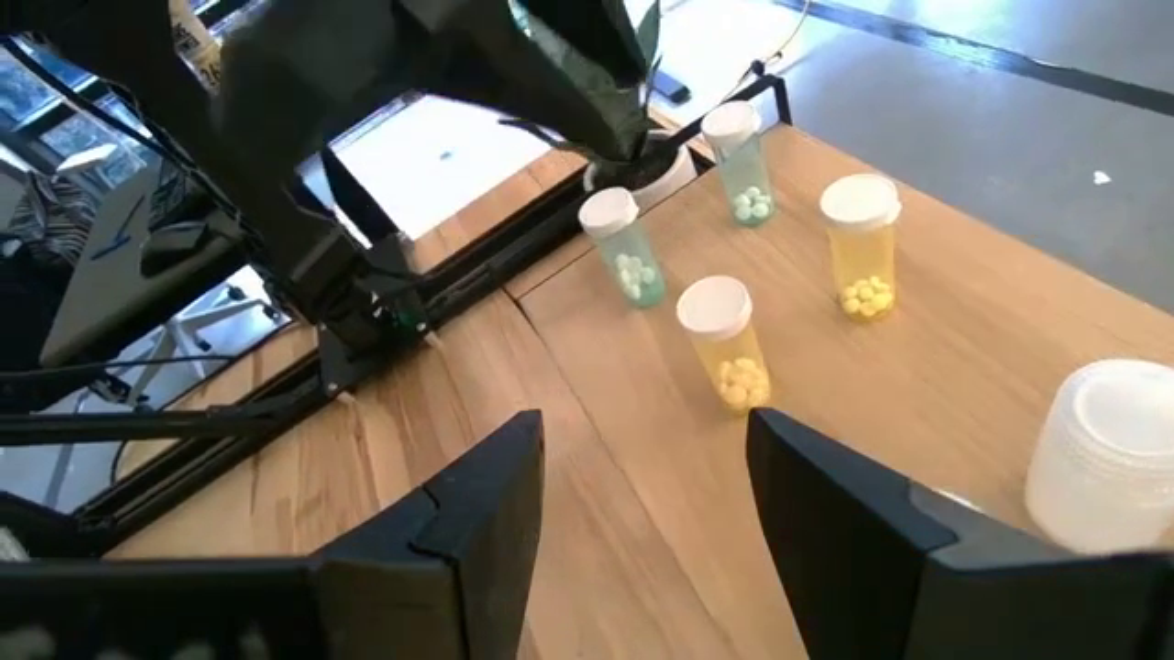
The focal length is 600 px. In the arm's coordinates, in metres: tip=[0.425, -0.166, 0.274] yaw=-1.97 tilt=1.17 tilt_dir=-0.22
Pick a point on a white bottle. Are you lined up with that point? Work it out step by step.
White bottle: at (1110, 457)
Going straight down, the gripper lands at: (784, 642)
Error right in the image ≈ 0.092 m
Error up in the image ≈ 0.016 m
Image right, in the arm's axes = (cos(yaw), sin(yaw)) = (cos(-1.97), sin(-1.97)) = (-0.389, -0.921)
Image up, in the arm's axes = (-sin(yaw), cos(yaw)) = (0.921, -0.389)
Move = error right × image right + error up × image up = 0.092 × (-0.389, -0.921) + 0.016 × (0.921, -0.389) = (-0.021, -0.091) m
Goal = tip + move = (0.425, -0.166) + (-0.021, -0.091) = (0.404, -0.257) m
Distance to move = √((-0.021)² + (-0.091)²) = 0.093 m
Lined up (within 0.02 m)? 0.093 ≥ 0.02, so no
